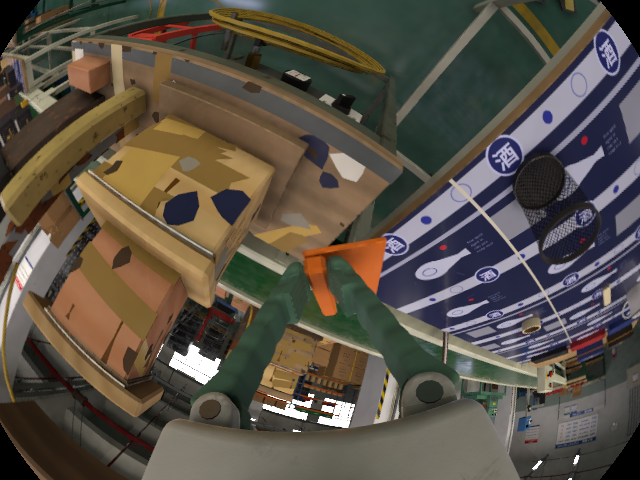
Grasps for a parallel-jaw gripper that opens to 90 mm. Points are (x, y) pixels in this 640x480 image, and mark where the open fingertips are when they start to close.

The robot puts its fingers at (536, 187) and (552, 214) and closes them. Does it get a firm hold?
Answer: Yes

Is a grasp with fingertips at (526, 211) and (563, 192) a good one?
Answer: No

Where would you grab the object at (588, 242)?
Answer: [[531, 239], [589, 193]]

